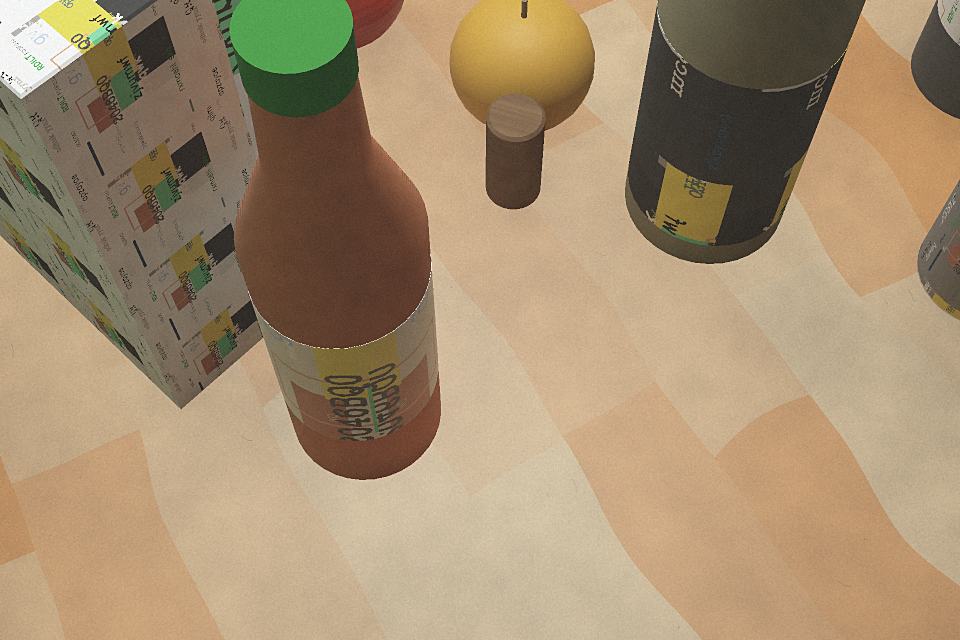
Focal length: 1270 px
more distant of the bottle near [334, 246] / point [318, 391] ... Point [318, 391]
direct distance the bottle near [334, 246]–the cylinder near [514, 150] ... 173 millimeters
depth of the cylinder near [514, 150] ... 517 millimeters
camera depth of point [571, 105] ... 548 millimeters
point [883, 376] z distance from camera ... 519 millimeters
